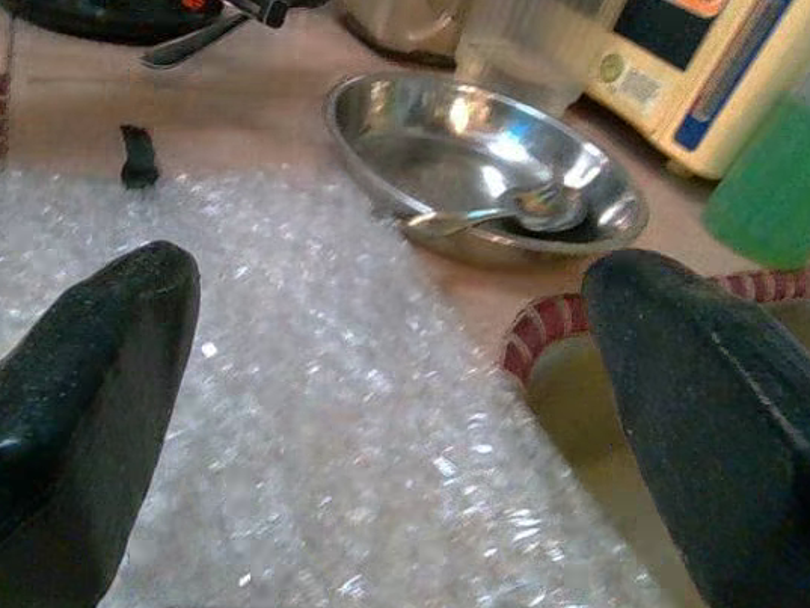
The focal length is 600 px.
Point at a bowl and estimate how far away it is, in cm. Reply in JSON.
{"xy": [484, 168], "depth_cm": 34.4}
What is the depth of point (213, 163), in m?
0.280
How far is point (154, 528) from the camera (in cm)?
12.8
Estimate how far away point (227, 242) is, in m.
0.213
